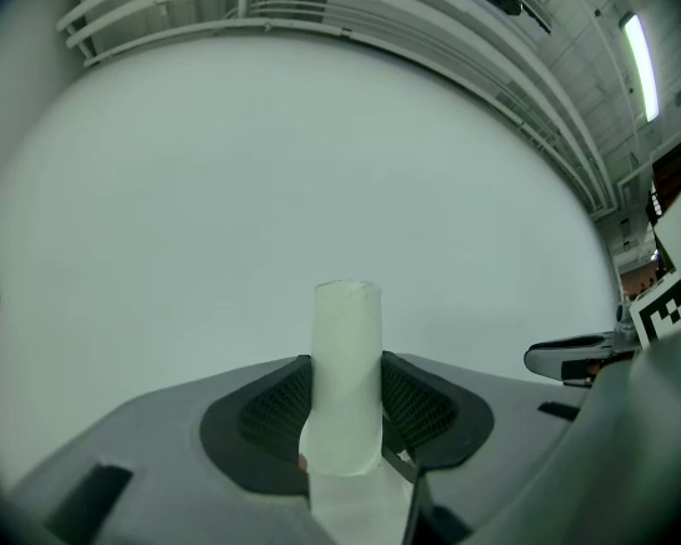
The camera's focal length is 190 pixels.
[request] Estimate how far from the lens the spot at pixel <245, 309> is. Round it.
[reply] 0.22 m
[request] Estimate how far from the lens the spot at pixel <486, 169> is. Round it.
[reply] 0.43 m
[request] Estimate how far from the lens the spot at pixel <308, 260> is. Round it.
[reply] 0.25 m
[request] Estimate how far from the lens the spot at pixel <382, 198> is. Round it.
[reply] 0.30 m
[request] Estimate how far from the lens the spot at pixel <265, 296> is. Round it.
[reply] 0.22 m
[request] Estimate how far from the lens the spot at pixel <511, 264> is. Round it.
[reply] 0.35 m
